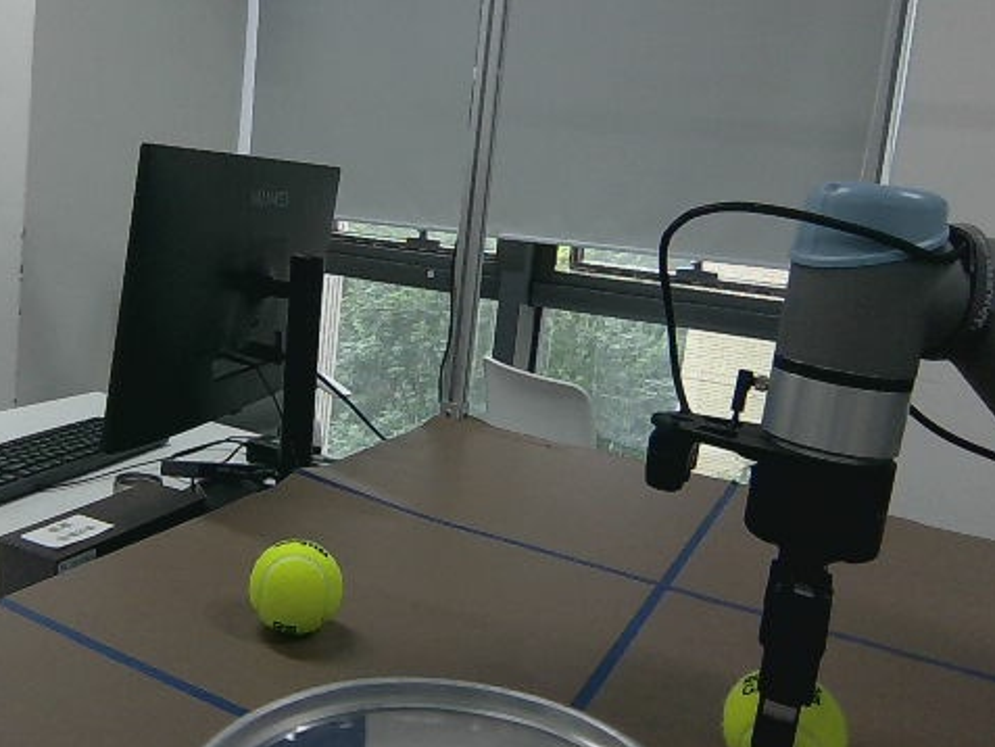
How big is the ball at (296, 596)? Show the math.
Actual span ≈ 6.7 cm
Opposite edges: (296, 539), (296, 635)
Span in pixels = 635 - 539 = 96 px
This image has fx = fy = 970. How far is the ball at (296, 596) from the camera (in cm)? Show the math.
Distance from the camera = focal length * actual span / span in pixels = 970 * 6.7 / 96 = 67.7 cm
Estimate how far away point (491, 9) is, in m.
1.300
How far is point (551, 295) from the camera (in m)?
2.743
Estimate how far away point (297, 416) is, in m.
1.183
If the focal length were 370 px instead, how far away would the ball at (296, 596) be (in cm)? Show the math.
Distance from the camera = focal length * actual span / span in pixels = 370 * 6.7 / 96 = 25.8 cm
